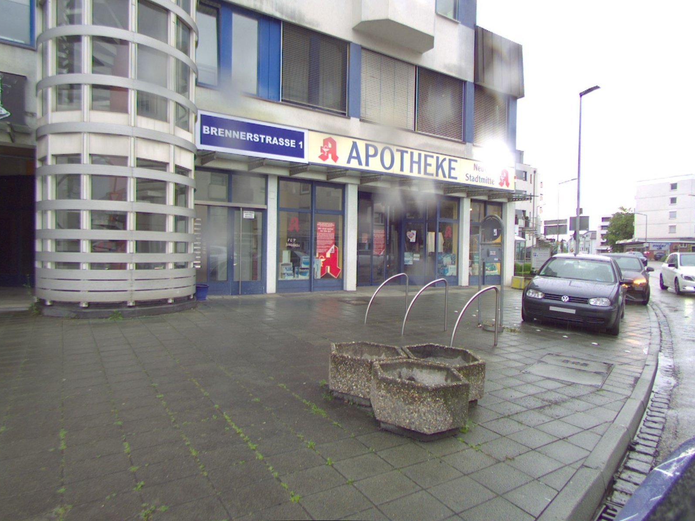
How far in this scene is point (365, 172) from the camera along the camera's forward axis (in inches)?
493

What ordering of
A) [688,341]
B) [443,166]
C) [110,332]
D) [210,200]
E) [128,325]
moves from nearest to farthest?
[110,332], [128,325], [688,341], [210,200], [443,166]

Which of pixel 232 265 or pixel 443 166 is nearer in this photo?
pixel 232 265

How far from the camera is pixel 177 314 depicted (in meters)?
7.62

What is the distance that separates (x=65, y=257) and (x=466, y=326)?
23.1 feet

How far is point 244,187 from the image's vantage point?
12.3 metres

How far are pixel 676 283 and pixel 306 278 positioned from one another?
15.1 m

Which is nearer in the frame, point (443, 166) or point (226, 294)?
point (226, 294)

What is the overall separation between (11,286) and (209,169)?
683 cm

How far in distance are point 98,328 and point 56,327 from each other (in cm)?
59

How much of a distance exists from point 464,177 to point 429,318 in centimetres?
789

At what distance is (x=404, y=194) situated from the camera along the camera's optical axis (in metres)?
15.3

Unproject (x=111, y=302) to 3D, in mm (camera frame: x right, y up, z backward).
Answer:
(-4071, -705, -7223)

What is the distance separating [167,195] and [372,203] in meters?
11.3

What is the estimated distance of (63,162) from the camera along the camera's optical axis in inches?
335

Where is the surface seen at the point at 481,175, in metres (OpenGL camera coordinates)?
(4.68, 2.89, -15.47)

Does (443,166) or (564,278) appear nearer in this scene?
(564,278)

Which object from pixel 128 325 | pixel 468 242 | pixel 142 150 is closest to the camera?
pixel 128 325

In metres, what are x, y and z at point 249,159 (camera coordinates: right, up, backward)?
(-2.44, 2.44, -10.64)

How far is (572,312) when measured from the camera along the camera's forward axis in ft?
27.1

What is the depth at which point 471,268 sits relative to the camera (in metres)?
15.7

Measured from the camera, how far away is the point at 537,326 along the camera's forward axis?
27.8 ft

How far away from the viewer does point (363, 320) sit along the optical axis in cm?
791
